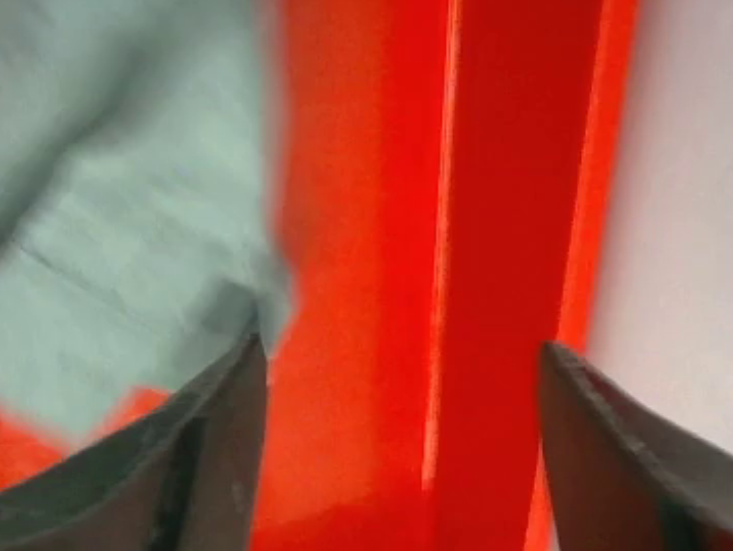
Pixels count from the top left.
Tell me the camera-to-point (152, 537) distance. ~82 mm
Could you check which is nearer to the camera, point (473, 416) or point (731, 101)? point (731, 101)
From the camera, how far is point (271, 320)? ~312 mm
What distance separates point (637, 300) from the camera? ~275 mm
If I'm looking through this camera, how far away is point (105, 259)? ~271 mm
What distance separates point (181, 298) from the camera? ~285 mm
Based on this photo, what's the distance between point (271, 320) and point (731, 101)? ~181 mm
